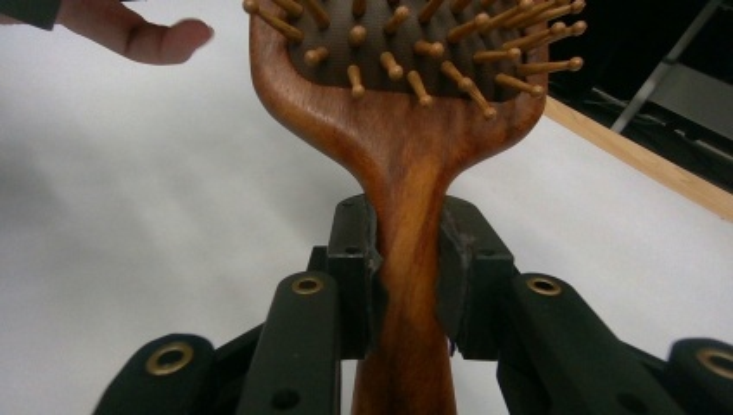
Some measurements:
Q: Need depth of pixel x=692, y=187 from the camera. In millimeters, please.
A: 393 mm
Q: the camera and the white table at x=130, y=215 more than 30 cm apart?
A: no
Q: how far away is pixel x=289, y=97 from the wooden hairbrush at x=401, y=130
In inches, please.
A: 1.0 in
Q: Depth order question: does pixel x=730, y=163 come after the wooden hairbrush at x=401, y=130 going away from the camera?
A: yes
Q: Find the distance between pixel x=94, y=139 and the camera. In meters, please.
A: 0.273 m
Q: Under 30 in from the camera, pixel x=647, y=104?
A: no
